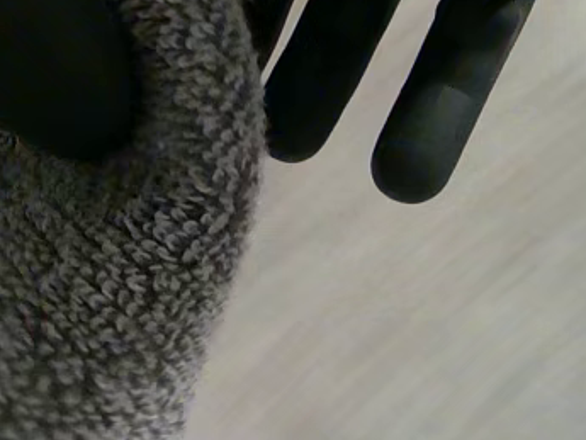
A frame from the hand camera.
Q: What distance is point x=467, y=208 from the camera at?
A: about 22.8 inches
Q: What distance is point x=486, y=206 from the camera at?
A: about 22.8 inches
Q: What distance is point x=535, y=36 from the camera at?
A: about 23.0 inches
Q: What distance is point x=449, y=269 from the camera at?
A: about 22.7 inches
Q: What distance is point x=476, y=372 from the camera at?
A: about 22.4 inches
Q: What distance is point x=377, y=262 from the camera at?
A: about 22.9 inches
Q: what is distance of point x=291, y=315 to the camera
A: about 23.0 inches
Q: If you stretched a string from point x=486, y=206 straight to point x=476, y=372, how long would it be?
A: about 5.3 inches
